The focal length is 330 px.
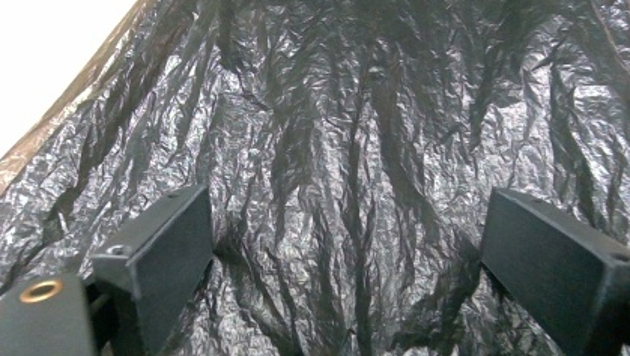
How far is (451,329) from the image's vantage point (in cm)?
10.7

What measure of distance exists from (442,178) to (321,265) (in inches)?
2.32

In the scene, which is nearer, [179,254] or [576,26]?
[179,254]

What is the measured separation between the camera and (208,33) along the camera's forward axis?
16.4cm

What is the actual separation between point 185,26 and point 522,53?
167 millimetres

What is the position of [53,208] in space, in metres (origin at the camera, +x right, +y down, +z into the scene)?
(-0.099, 0.011, 0.122)

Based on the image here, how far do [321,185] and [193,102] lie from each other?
0.070 metres

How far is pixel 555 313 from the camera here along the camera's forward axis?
71mm

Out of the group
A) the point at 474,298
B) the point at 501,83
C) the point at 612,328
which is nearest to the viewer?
the point at 612,328

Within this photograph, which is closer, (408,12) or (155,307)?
(155,307)

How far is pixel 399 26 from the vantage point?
170mm

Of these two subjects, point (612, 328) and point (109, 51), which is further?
point (109, 51)

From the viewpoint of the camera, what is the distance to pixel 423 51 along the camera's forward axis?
162 millimetres

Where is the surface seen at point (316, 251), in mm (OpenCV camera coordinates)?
(1, 26, 117)

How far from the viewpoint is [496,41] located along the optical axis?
16.2 cm

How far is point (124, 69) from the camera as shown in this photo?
0.151 m

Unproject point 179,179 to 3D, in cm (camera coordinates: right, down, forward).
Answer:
(-5.3, 0.1, 12.8)

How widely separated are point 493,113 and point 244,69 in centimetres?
11.5

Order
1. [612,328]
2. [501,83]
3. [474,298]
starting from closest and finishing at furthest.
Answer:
[612,328]
[474,298]
[501,83]

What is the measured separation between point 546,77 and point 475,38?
38 mm

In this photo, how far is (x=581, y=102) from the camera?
0.138 meters

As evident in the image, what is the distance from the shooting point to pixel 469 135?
13.8cm

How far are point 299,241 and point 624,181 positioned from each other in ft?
0.400
